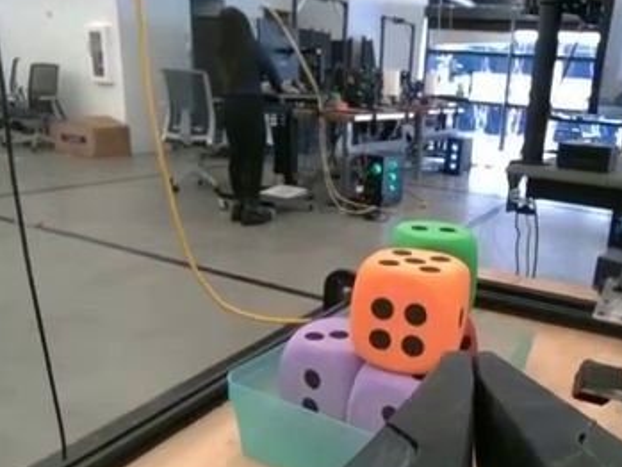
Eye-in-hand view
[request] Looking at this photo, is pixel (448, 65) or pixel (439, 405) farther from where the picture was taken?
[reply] pixel (448, 65)
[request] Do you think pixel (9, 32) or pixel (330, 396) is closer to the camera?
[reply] pixel (330, 396)
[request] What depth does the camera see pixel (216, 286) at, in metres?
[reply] 3.16
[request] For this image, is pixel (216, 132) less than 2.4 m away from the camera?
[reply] Nope.
